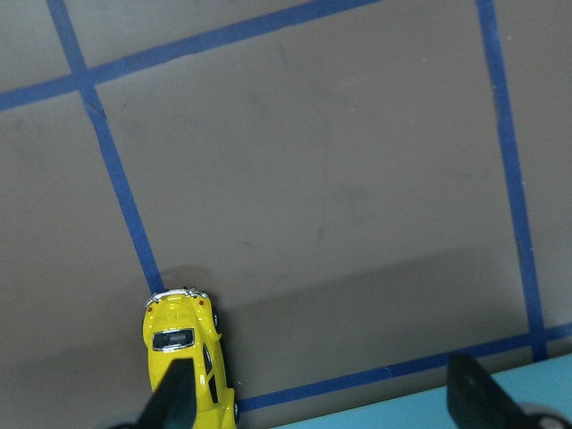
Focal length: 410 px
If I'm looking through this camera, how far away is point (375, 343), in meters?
0.284 meters, roughly.
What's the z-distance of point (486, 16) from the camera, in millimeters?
I'd estimate 240 millimeters.
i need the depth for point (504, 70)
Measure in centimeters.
It's about 24.6 centimeters away.
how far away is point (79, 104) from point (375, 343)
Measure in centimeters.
I'd say 24.7 centimeters.
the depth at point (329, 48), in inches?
The camera is 9.6 inches from point (329, 48).
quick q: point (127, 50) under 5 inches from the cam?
No.
